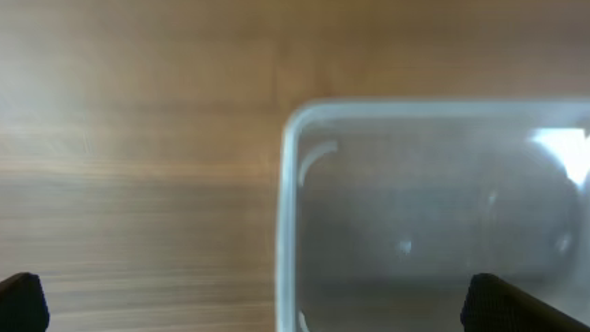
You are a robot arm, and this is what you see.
Could you estimate how far the surface at (124, 239) is from the camera?
30.1 cm
How far does the surface at (37, 4) sit from the surface at (363, 331)?
32.5 cm
Camera distance of the surface at (198, 115)?
30.6 cm
What depth would a depth sensor at the camera report for the surface at (185, 247)?
30.7 cm
what depth is the surface at (363, 331) at
32.6 cm
Give me the depth of the surface at (172, 278).
30.7 cm
Check whether the distance from the camera to the surface at (37, 4) is below 20 cm. Reply YES or NO.
NO
depth from camera for the surface at (165, 242)
30.5 cm
